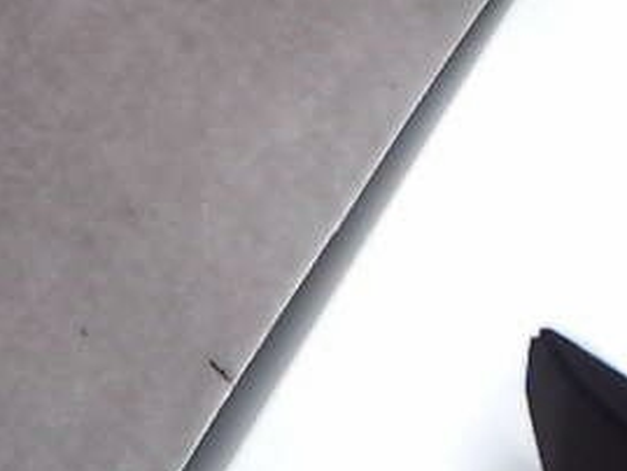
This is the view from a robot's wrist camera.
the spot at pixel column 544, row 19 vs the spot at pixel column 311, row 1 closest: the spot at pixel column 311, row 1
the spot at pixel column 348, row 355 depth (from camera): 35.0 centimeters
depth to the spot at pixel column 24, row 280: 29.4 centimeters
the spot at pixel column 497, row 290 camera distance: 38.5 centimeters
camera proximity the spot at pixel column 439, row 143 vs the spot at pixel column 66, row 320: the spot at pixel column 66, row 320
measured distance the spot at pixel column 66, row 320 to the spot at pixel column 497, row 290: 15.9 centimeters
